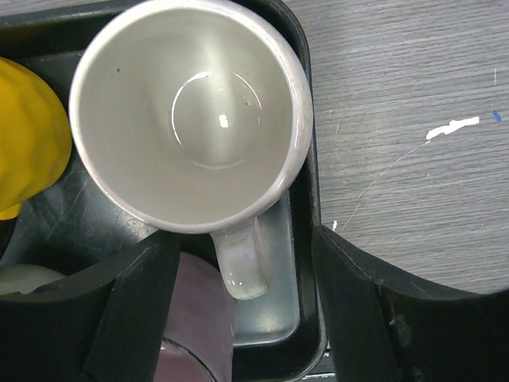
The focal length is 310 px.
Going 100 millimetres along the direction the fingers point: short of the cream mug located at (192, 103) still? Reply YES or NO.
NO

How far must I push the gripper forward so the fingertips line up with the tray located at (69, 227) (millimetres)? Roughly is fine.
roughly 34 millimetres

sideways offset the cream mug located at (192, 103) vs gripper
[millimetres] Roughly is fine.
left by 26 millimetres

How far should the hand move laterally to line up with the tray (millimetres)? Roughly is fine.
left by 119 millimetres

